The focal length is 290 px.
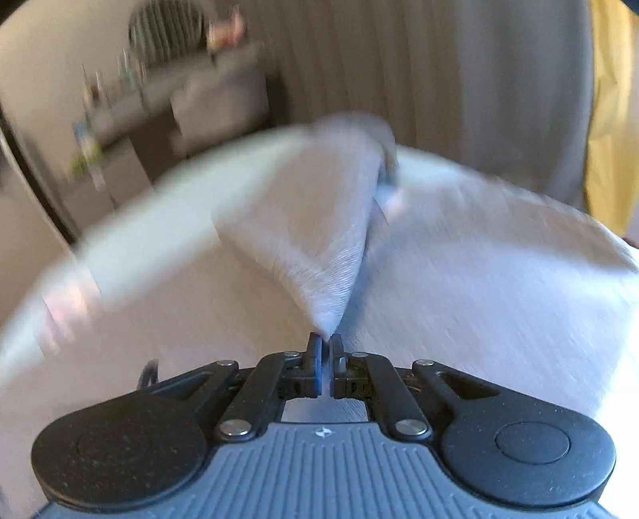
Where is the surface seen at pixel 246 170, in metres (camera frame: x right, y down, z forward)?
(-0.123, -0.160, 0.451)

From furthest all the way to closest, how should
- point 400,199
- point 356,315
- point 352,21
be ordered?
point 352,21 → point 400,199 → point 356,315

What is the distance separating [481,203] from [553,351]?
18.7 centimetres

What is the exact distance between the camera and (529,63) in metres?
0.494

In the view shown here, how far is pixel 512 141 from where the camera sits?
68.0 cm

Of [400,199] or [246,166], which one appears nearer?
[400,199]

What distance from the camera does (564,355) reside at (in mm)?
162

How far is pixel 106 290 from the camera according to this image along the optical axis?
0.317m

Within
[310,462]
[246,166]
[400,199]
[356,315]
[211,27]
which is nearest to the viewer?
[310,462]

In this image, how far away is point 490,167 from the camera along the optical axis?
0.792 meters

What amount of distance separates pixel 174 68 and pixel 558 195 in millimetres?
1576

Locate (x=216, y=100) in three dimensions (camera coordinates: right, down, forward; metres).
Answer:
(-0.431, -0.684, 1.014)

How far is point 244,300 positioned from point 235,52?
148.7 centimetres

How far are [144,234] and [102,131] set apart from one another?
1090 mm

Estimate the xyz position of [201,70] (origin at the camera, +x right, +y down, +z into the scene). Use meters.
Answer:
(-0.578, -0.946, 1.100)

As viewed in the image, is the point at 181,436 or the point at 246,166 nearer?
the point at 181,436

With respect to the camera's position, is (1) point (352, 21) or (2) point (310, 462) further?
(1) point (352, 21)

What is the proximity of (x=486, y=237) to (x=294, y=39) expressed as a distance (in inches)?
49.67

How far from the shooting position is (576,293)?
7.56 inches

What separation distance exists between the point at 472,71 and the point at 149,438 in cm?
94.6

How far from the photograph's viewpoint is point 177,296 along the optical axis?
27.5 cm

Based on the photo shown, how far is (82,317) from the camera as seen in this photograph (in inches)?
11.54

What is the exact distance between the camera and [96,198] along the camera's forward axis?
1024 mm
